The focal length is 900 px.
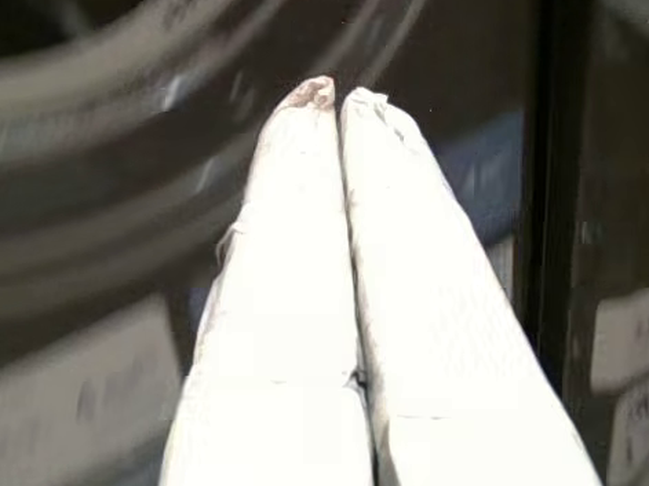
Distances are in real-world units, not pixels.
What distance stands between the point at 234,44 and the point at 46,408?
234 mm

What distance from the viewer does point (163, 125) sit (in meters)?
0.507

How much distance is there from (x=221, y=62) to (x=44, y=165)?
4.71 inches

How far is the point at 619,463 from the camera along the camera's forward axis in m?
1.000

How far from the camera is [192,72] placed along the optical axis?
510 millimetres

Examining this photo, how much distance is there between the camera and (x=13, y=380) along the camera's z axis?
1.581 feet

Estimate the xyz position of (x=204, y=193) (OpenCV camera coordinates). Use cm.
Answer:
(-7.1, -3.0, 52.0)

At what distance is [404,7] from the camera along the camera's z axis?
0.563 metres

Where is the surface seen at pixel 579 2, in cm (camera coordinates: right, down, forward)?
(18.2, -17.5, 65.2)

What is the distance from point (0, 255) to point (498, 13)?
36.5cm

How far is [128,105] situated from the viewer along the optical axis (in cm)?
49.3

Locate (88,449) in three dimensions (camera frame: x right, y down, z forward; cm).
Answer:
(-14.1, 12.2, 53.5)

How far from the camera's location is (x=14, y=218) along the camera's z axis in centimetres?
46.6

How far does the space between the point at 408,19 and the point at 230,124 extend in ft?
0.444

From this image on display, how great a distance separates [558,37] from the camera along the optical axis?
665 millimetres

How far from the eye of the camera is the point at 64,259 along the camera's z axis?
0.481 m

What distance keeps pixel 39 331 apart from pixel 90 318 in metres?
0.030
